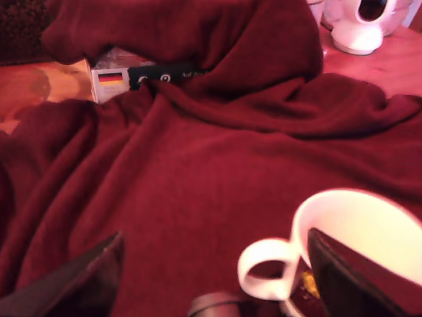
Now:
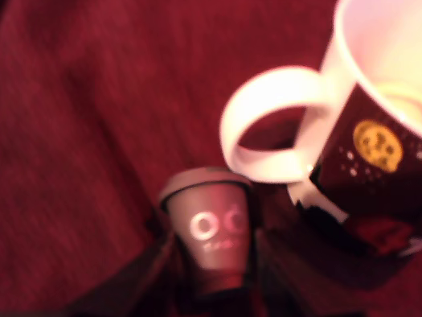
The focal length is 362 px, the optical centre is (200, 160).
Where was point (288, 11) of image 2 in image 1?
[287, 182]
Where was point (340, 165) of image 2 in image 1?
[299, 293]
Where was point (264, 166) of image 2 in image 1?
[264, 288]
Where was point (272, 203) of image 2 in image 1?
[269, 312]
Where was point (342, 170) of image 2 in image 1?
[300, 296]
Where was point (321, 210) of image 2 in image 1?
out of view
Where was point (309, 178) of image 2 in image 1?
[288, 298]
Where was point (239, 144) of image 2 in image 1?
[248, 274]
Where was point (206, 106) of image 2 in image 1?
[231, 245]
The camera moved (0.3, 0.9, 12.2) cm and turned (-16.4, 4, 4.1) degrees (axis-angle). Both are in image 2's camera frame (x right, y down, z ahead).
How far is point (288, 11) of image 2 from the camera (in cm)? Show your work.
Match in image 1: (287, 182)
Lens distortion: small
Corrected for the turn = (287, 182) rotated by (16.4, -4, -4.1) degrees = (260, 72)
Shift in y = 72 - 11 = 61 px
Pixels from centre = 72 - 160 = -88 px
Depth = (focal length × move down - pixels from centre × move ahead) / shift = (362 × 0.9 - (-88) × 12.2) / 61 = (325.8 - (-1073.6)) / 61 = 1399.4 / 61 = 22.9 cm
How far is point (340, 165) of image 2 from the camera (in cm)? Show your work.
Match in image 1: (299, 293)
Lens distortion: small
Corrected for the turn = (299, 293) rotated by (16.4, -4, -4.1) degrees = (272, 177)
Shift in x = 272 - 340 = -68 px
Pixels from centre = 272 - 200 = 72 px
Depth = (focal length × move right - pixels from centre × move ahead) / shift = (362 × 0.3 - 72 × 12.2) / (-68) = (108.6 - 878.4) / (-68) = -769.8 / (-68) = 11.3 cm
